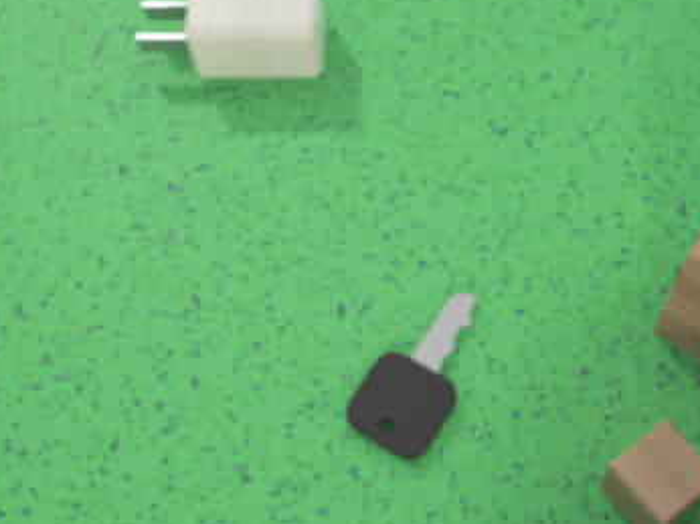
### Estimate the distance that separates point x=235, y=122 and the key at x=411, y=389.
10.1 cm.

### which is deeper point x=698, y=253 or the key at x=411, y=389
The key at x=411, y=389.

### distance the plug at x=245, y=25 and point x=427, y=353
10.8 cm.

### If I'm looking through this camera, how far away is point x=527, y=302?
25.8 cm.

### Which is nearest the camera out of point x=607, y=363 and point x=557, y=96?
Point x=607, y=363.

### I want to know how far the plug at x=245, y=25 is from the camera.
28.2 cm.

